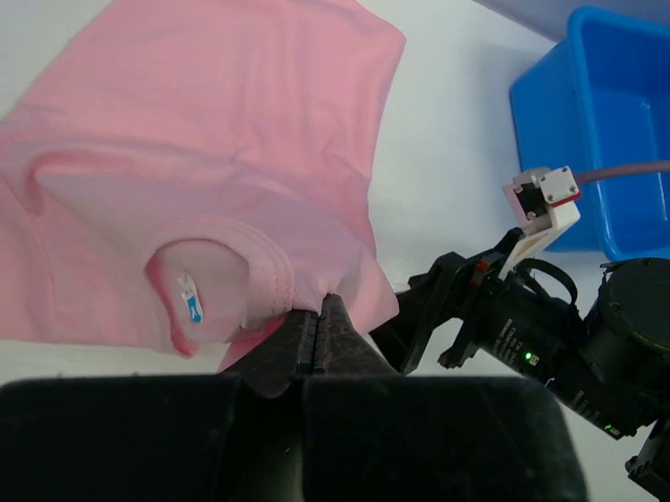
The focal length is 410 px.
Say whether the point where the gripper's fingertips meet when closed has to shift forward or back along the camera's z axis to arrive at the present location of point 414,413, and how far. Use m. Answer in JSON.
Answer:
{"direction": "back", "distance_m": 0.117}

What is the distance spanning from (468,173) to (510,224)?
0.094 meters

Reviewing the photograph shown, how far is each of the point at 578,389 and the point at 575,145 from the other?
333 mm

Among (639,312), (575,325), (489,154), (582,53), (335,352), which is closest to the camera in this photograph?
(335,352)

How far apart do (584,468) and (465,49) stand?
0.607 m

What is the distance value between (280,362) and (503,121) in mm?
583

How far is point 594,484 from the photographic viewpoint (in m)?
0.578

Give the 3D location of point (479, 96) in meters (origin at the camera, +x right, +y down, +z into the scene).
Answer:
(0.194, -0.219, 0.557)

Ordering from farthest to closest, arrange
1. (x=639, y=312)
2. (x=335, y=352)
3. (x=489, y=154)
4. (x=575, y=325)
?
(x=489, y=154) > (x=575, y=325) > (x=639, y=312) > (x=335, y=352)

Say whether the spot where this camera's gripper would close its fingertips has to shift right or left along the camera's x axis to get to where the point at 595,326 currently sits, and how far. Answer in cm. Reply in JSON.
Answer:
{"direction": "right", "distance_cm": 15.2}

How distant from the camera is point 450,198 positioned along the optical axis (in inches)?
20.46

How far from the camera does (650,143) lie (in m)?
0.696

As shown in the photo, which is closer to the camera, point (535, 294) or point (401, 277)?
point (535, 294)

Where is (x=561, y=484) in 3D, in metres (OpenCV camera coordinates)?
(0.016, 0.016, 0.029)

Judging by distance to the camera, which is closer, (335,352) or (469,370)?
(335,352)

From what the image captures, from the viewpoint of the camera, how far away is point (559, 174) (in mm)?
252

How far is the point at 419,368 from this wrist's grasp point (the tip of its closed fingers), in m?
0.352

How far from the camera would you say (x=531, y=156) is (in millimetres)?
547

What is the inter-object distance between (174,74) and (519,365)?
501 mm

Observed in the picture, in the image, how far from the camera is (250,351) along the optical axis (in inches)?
3.56

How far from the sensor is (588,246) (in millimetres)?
482

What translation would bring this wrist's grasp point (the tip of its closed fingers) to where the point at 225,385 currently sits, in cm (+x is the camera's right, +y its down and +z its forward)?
(-0.4, -0.4, -11.2)

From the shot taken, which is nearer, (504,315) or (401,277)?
(504,315)

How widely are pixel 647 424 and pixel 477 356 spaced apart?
281 millimetres

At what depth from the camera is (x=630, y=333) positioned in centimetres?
20.8

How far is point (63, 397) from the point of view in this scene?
33 mm

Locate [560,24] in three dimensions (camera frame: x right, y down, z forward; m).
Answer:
(0.341, -0.356, 0.620)
